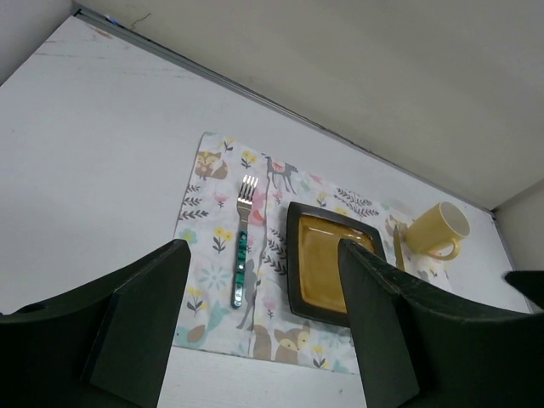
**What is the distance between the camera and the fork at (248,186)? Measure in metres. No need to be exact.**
0.55

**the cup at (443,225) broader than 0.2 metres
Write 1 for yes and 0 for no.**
0

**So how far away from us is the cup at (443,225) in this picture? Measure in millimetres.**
606

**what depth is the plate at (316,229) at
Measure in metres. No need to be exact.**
0.57

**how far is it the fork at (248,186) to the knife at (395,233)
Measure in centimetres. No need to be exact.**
33

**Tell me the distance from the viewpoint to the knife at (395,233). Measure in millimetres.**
676

